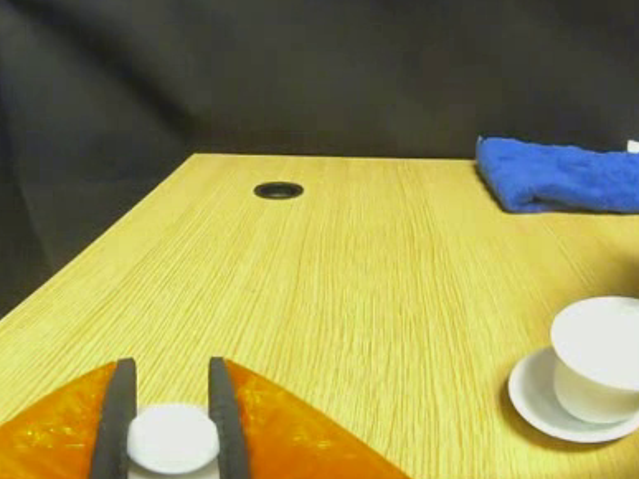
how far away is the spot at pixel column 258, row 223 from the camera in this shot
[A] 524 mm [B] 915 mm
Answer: [A]
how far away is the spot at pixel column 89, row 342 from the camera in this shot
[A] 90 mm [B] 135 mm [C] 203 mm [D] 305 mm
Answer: [D]
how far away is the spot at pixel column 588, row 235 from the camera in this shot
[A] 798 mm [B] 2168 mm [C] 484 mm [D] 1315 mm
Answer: [C]
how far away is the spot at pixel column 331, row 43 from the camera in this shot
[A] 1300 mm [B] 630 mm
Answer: [B]
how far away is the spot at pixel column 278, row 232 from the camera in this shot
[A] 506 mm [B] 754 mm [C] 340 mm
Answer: [A]
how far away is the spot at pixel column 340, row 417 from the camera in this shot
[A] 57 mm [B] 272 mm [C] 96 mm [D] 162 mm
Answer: [B]
